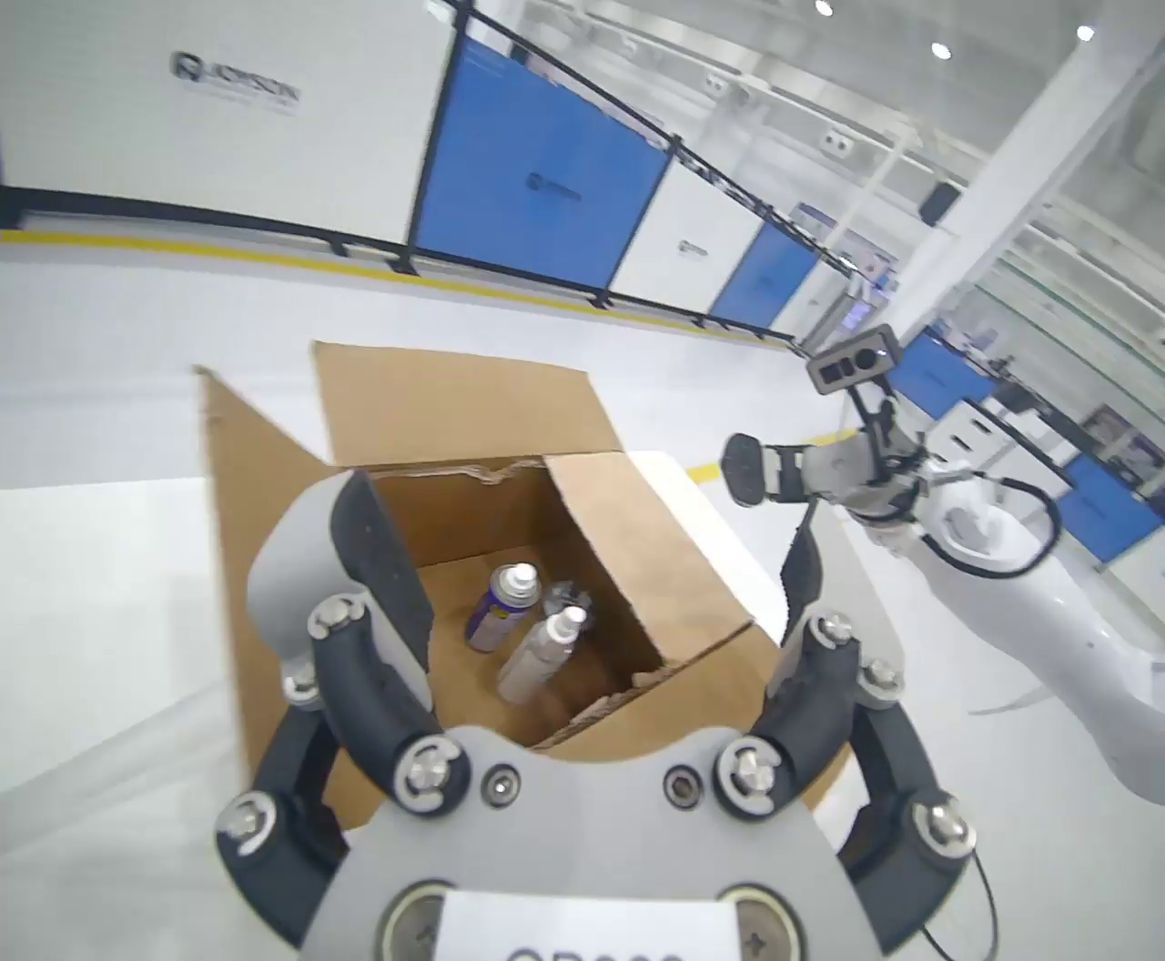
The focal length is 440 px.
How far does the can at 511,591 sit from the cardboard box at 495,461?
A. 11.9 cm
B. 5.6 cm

A. 11.9 cm

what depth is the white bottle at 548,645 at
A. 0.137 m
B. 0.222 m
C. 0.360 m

C. 0.360 m

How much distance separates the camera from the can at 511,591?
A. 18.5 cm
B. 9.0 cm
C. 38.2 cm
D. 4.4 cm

C. 38.2 cm

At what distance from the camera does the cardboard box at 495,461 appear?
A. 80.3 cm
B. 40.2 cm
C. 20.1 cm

B. 40.2 cm

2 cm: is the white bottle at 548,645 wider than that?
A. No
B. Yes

B. Yes

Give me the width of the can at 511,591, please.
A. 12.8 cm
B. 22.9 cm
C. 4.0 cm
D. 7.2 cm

C. 4.0 cm

